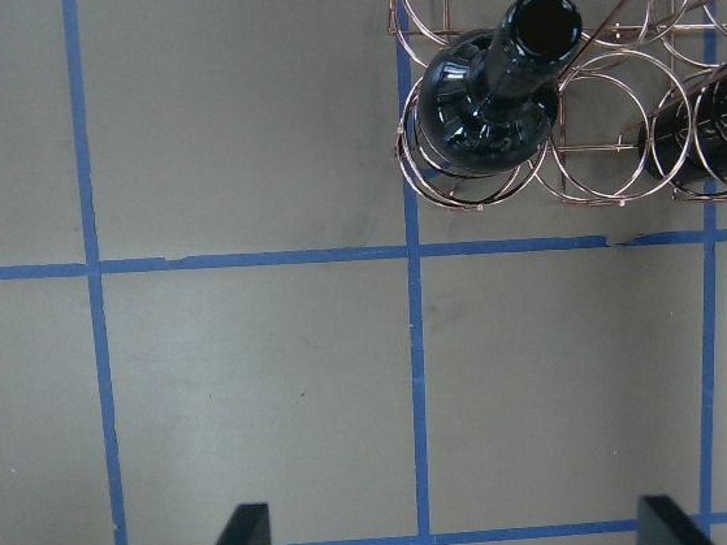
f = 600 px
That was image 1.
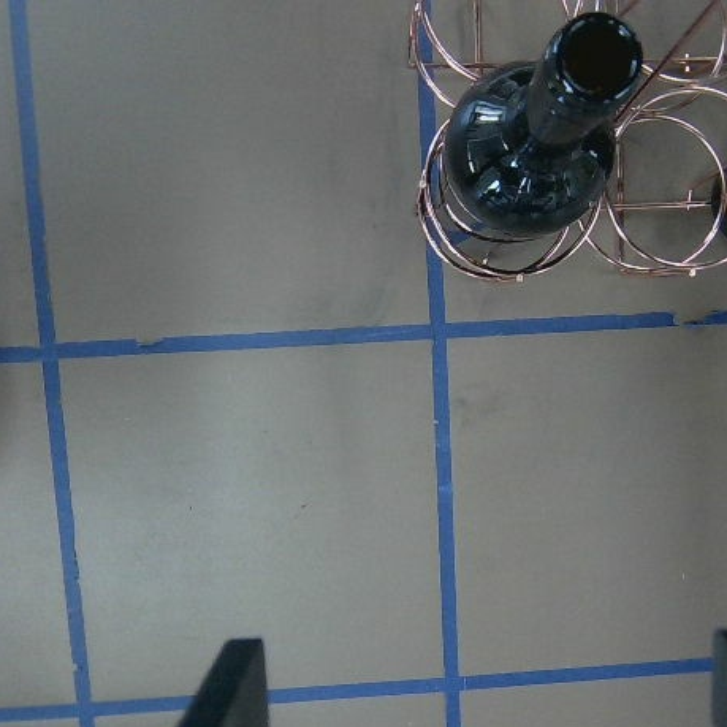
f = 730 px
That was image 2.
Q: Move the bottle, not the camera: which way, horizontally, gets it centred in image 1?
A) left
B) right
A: A) left
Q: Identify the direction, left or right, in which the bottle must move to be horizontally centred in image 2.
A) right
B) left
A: B) left
